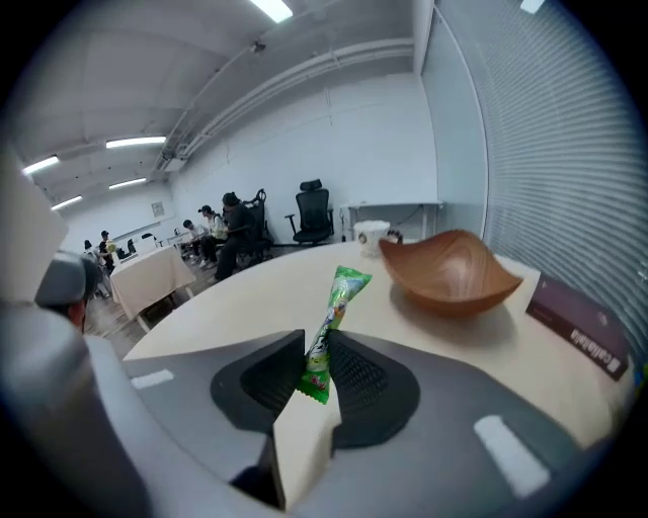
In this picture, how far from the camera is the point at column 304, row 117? Around 2.03 m
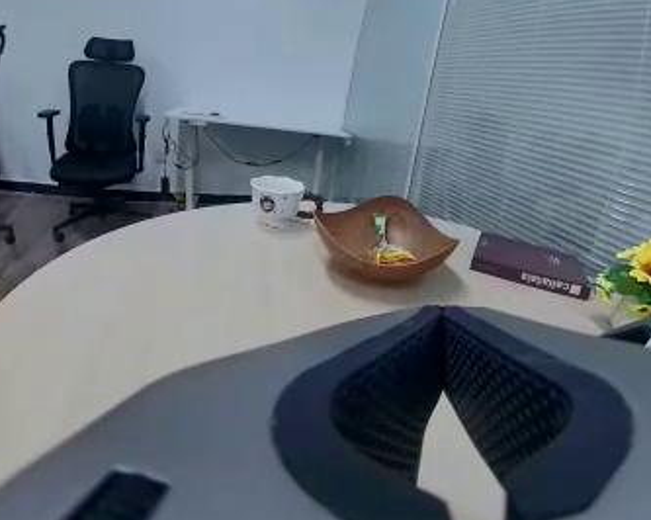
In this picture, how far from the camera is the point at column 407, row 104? Around 1.34 m
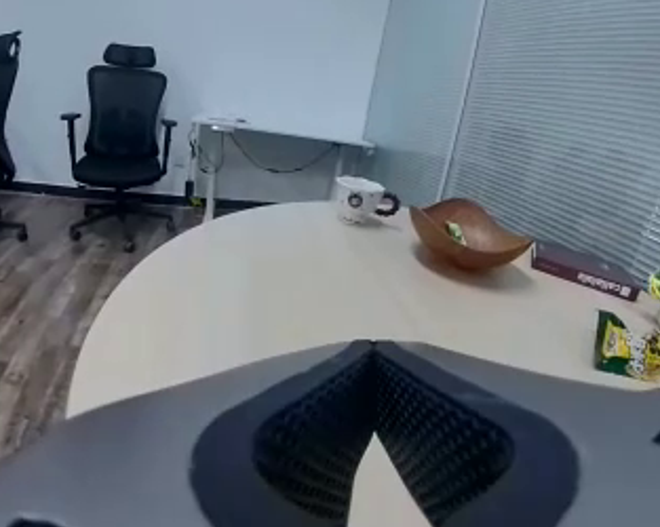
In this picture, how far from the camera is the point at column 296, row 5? Around 1.87 m
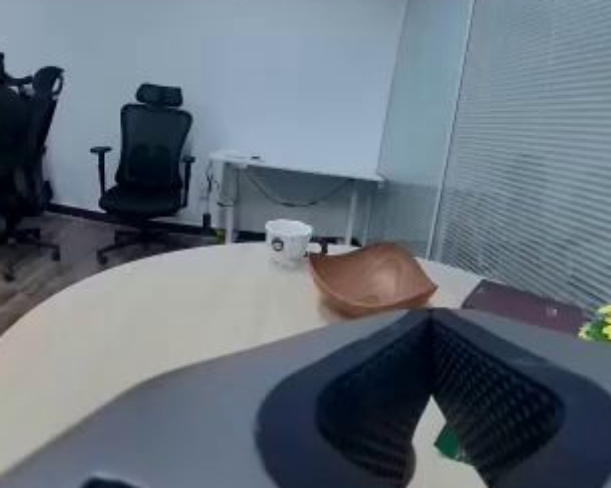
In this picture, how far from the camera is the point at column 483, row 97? Around 1.00 m
